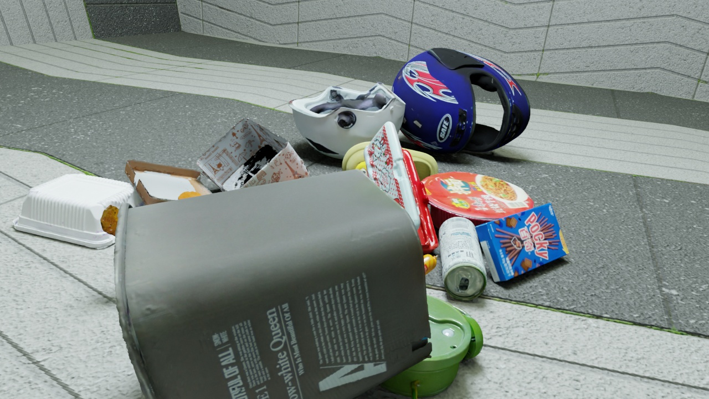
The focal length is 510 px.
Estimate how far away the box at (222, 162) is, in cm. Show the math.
Edge pixels: (125, 173), (290, 144)
Physical size ≈ 28.3 cm
Size in pixels = sqrt((290 - 125)^2 + (173 - 144)^2) = 168 px
Distance = focal length * physical size / size in pixels = 510 * 28.3 / 168 = 85.9 cm
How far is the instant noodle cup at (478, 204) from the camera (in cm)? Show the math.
Edge pixels: (430, 212), (533, 201)
Physical size ≈ 17.9 cm
Size in pixels = sqrt((533 - 430)^2 + (212 - 201)^2) = 104 px
Distance = focal length * physical size / size in pixels = 510 * 17.9 / 104 = 87.8 cm
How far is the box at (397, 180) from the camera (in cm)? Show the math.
Edge pixels: (373, 137), (435, 248)
Physical size ≈ 19.7 cm
Size in pixels = sqrt((435 - 373)^2 + (248 - 137)^2) = 127 px
Distance = focal length * physical size / size in pixels = 510 * 19.7 / 127 = 79.1 cm
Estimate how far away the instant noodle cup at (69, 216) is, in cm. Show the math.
Edge pixels: (15, 219), (114, 242)
Physical size ≈ 15.8 cm
Size in pixels = sqrt((114 - 15)^2 + (242 - 219)^2) = 102 px
Distance = focal length * physical size / size in pixels = 510 * 15.8 / 102 = 79.0 cm
